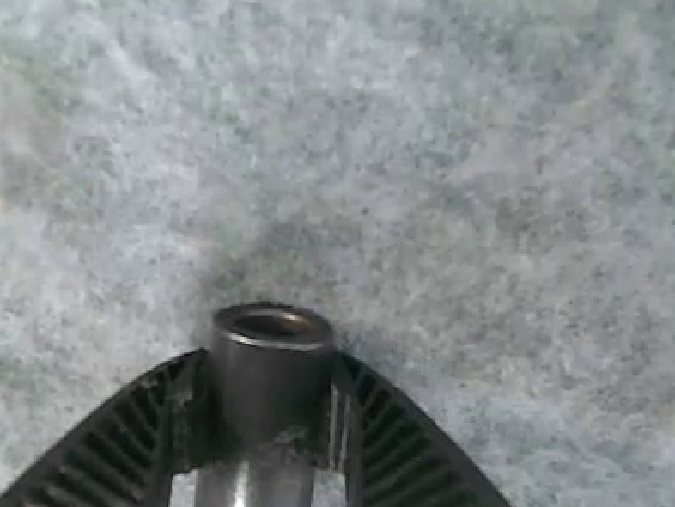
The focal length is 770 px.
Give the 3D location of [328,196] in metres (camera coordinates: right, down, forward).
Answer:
(-0.001, -0.008, 0.111)

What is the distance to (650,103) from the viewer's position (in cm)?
10.7

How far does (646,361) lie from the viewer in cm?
12.0

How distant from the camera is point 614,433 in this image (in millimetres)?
124

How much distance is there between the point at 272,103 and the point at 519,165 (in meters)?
0.04

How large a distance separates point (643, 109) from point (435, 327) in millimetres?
42

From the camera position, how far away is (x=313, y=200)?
112 millimetres

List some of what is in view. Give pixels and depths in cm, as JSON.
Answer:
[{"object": "dark sleeve", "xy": [260, 459], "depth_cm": 11.0}]

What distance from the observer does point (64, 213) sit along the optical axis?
0.367ft

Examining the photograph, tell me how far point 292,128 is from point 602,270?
50 mm

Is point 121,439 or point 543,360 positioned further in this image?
point 543,360

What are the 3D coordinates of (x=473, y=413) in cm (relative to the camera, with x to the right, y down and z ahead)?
(2.1, 2.5, 12.3)

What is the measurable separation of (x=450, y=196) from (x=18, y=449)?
0.08m

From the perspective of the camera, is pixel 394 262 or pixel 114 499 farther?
pixel 394 262

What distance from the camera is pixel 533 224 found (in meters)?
0.11

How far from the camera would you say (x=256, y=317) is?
0.373ft

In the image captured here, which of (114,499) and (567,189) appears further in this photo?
(567,189)

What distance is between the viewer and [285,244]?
11.4 cm
